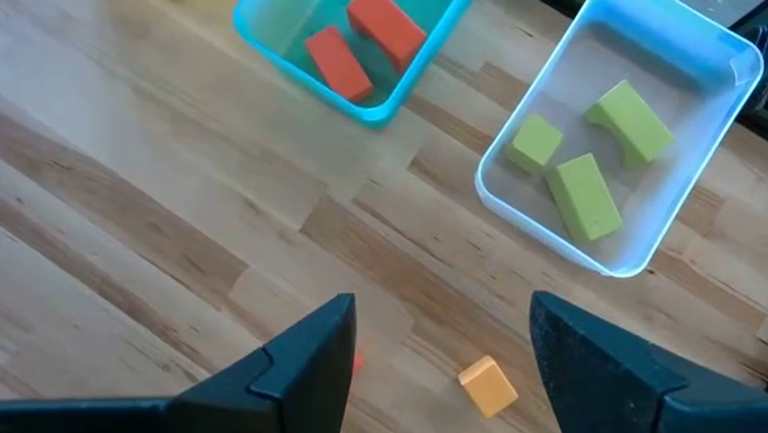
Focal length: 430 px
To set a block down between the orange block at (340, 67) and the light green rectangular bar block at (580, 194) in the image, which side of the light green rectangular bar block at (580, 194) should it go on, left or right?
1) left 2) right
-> 1
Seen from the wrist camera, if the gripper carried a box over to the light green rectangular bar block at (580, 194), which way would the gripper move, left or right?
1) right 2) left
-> 1
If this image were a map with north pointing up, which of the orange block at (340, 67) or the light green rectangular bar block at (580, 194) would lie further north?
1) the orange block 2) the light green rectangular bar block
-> 1
